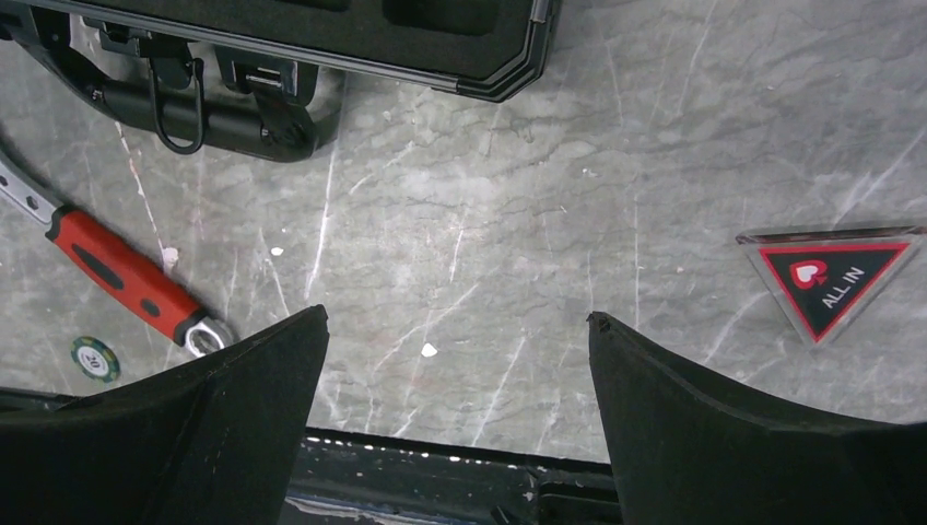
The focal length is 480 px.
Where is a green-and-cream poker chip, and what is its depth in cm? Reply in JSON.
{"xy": [91, 354], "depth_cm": 35.4}
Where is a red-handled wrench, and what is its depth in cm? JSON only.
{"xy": [117, 267], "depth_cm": 29.2}
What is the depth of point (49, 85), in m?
0.267
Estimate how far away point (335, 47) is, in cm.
16.9
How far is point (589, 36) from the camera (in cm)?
19.7
